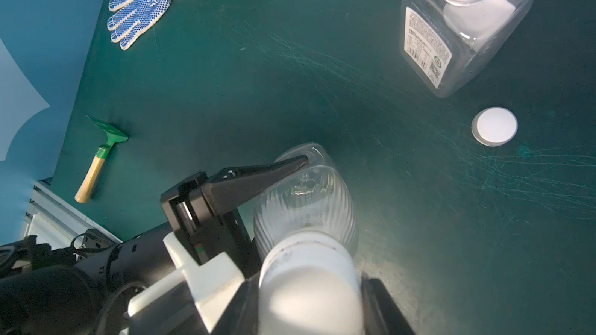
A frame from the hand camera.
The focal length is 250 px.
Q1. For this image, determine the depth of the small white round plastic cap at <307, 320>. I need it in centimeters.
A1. 8.7cm.

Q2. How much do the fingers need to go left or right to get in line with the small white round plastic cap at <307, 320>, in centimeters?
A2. 0.3cm left.

